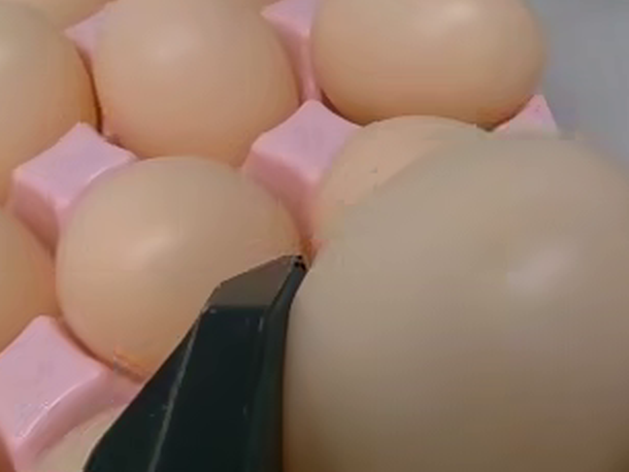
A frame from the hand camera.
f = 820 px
1. By how much does the camera's distance to the surface at (324, 46) exceed its distance to the surface at (516, 165)? Round it.
~8cm
2. how far apart the tan-orange loose egg seen at (485, 363) and the surface at (116, 52)
Round it.
~11cm
3. Along the viewing direction, how far away is the surface at (524, 320)? Round it.
~7cm
4. Please give distance of the surface at (324, 46) from the surface at (524, 145). Round it.
~9cm
5. How far is it from the surface at (254, 130) over to the surface at (524, 320)? Round it.
~10cm
6. Please report the distance between the lens and the tan-orange loose egg seen at (485, 363). Round it.
~7cm
7. Can you tell how far the surface at (116, 52) is from the camera? Round it.
~16cm
8. Need depth of the surface at (351, 238) from the camera. Round it.
~8cm
